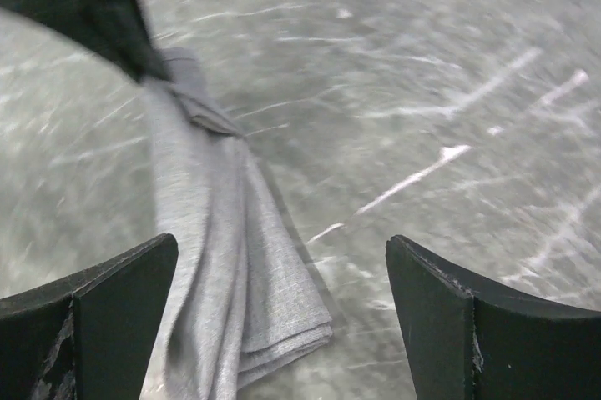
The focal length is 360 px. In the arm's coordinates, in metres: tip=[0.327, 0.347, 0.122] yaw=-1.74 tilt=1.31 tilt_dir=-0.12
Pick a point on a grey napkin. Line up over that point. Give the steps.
Grey napkin: at (245, 321)
Spot straight below the gripper: (319, 292)
Error right in the picture ≈ -0.045 m
Error up in the picture ≈ -0.020 m
Picture right, in the arm's axes = (cos(yaw), sin(yaw)) = (cos(-1.74), sin(-1.74)) = (-0.168, -0.986)
Picture up, in the arm's axes = (-sin(yaw), cos(yaw)) = (0.986, -0.168)
Move = error right × picture right + error up × picture up = -0.045 × (-0.168, -0.986) + (-0.020) × (0.986, -0.168) = (-0.012, 0.048) m
Goal = tip + move = (0.327, 0.347) + (-0.012, 0.048) = (0.315, 0.395) m
Distance to move = √((-0.012)² + 0.048²) = 0.049 m
Lined up to begin with (within 0.02 m)? 0.049 ≥ 0.02, so no
